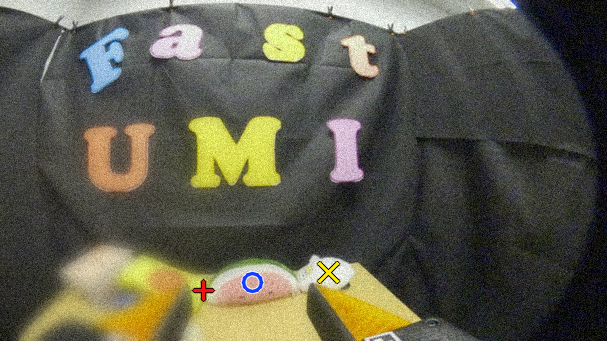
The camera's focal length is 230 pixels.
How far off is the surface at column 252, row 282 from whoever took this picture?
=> 23.2 in
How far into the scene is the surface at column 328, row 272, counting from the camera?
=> 26.6 in
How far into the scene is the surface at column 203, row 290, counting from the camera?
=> 22.5 in
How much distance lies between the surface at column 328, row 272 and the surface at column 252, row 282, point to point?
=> 9.5 in
